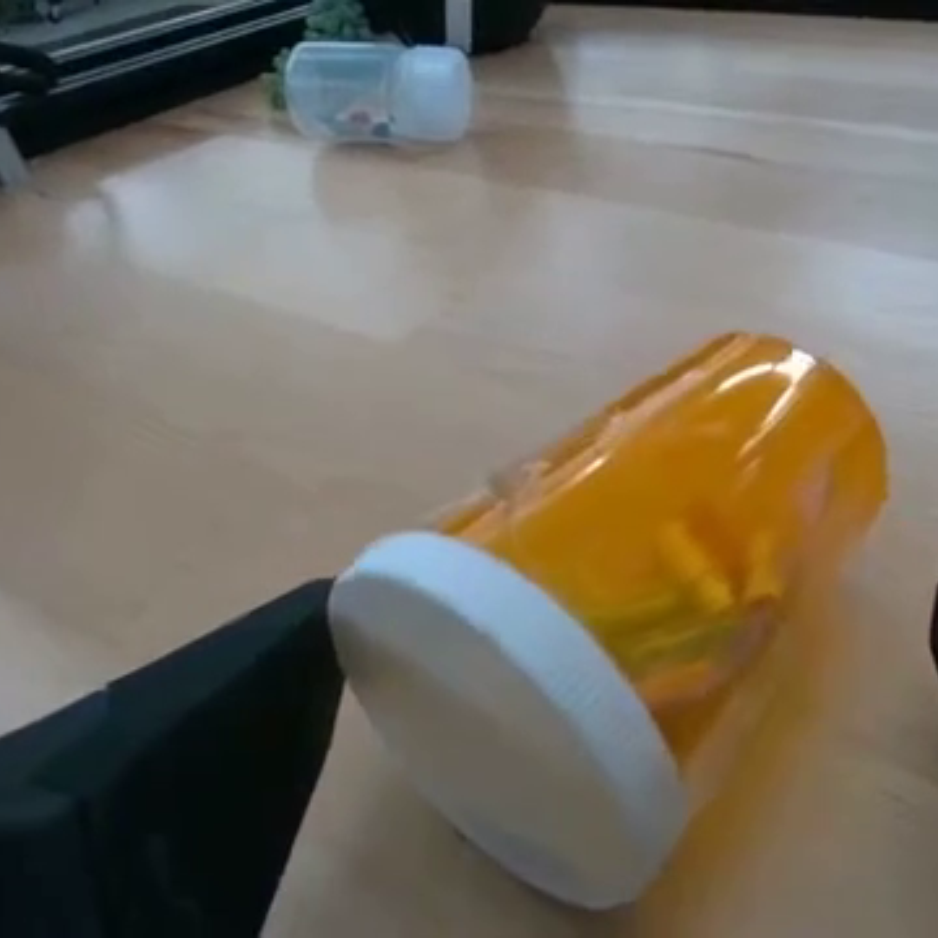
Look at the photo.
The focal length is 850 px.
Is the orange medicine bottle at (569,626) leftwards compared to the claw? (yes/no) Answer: yes
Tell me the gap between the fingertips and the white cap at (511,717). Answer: 1.3 inches
